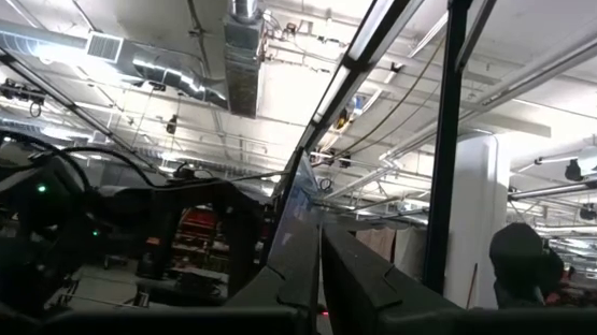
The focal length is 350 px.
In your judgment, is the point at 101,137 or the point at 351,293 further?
the point at 101,137

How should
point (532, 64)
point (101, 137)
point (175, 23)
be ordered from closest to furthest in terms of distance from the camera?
point (532, 64), point (175, 23), point (101, 137)

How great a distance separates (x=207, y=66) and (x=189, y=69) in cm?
18.3

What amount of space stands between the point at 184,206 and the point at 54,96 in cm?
485.8

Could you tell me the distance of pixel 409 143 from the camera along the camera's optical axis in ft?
13.660

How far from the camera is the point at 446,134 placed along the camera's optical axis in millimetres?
777

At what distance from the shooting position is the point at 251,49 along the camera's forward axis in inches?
113.13

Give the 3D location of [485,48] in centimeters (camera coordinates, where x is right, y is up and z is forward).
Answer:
(149.0, 94.6, 282.5)

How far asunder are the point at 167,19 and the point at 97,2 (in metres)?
0.636

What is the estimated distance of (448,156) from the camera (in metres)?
0.764

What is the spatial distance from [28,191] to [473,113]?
3514mm

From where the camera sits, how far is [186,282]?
1.142 metres

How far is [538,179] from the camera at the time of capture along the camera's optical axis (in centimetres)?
469.1

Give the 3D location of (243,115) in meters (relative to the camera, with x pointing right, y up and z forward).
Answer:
(-0.635, 0.600, 4.026)

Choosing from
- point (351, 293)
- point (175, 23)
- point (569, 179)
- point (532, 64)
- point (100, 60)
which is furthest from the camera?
point (569, 179)

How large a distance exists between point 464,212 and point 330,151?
198.4cm

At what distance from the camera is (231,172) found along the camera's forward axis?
5.368 meters

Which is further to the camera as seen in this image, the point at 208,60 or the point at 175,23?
the point at 208,60

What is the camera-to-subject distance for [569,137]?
12.563 ft

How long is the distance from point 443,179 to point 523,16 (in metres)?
2.371

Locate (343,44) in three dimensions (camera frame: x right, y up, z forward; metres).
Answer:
(0.379, 1.039, 2.977)

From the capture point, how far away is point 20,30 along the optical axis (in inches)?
129.94

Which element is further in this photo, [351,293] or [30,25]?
[30,25]
